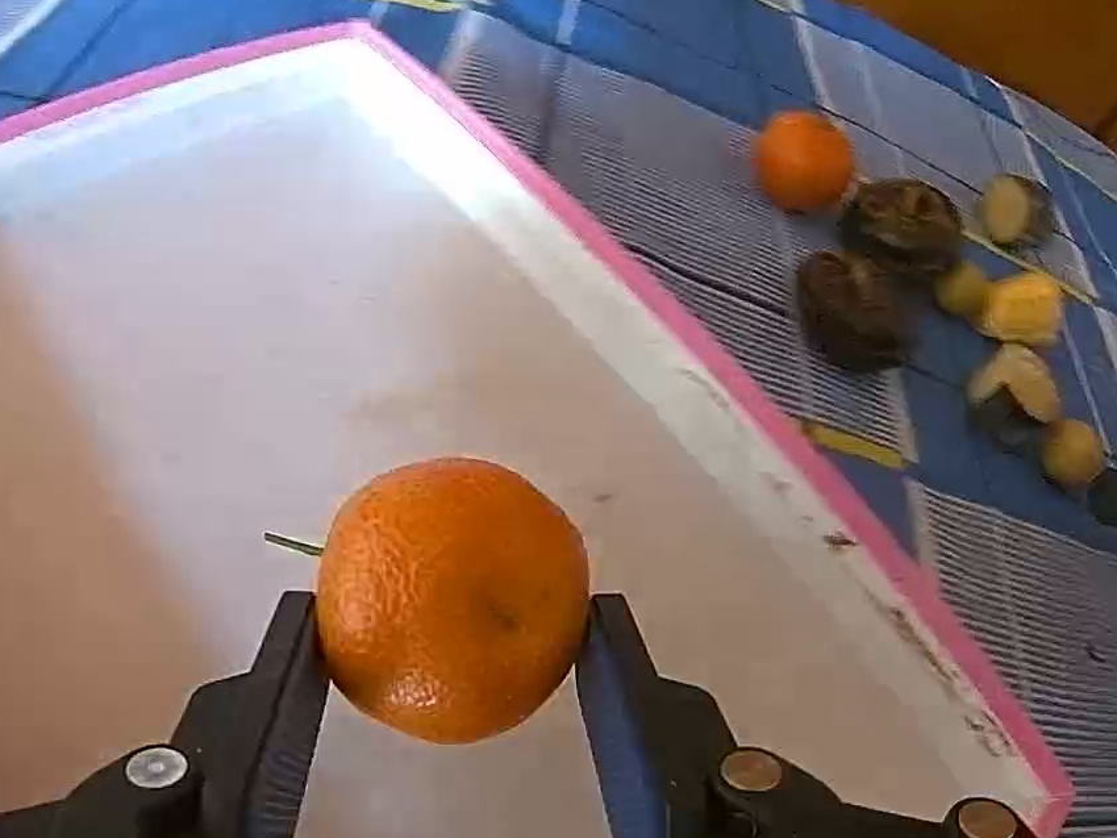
To drag the pink-rimmed white tray at [137, 324] toward the centre of the photo, which way should it be pulled, right or left? Answer in JSON. Answer: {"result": "right"}
Hit the pink-rimmed white tray at [137, 324] sideways toward the farthest side edge of the frame. Which way is that, right or left? Answer in JSON. Answer: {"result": "right"}
